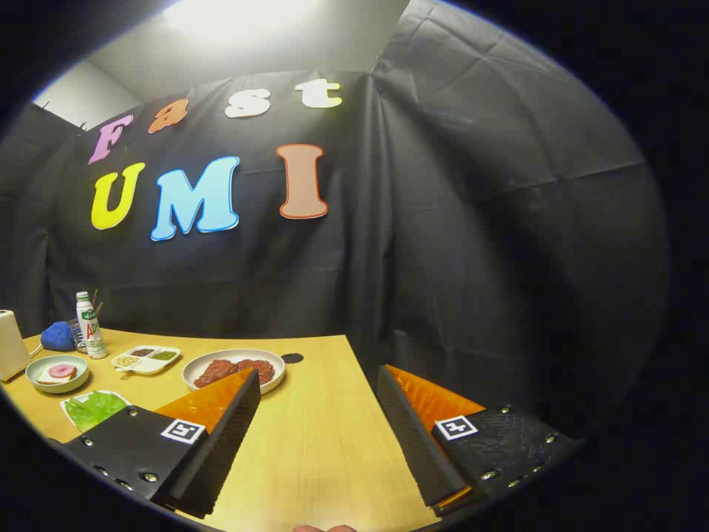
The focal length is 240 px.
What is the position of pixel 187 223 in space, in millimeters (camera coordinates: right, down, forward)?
(-482, -151, 576)

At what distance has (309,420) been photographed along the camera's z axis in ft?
0.78

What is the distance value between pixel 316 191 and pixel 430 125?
1.370ft

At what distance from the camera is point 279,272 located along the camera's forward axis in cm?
62.5

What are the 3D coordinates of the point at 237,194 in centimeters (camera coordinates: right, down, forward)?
(-33.0, -24.2, 61.3)

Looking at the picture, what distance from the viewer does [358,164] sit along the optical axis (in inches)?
26.44

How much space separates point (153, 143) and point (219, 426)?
1.05 m

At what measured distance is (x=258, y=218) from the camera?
2.031 ft

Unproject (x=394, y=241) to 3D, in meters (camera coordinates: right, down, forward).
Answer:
(0.111, -0.076, 0.664)

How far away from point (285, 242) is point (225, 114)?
0.62 metres

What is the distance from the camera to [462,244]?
1.921 ft

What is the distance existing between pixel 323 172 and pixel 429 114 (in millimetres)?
393

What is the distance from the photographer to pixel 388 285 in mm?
662

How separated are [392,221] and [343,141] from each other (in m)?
0.34

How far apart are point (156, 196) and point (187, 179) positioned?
5.05 inches

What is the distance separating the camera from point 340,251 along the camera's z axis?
0.66 metres

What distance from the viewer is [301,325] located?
24.52 inches

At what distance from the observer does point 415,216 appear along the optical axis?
24.73 inches
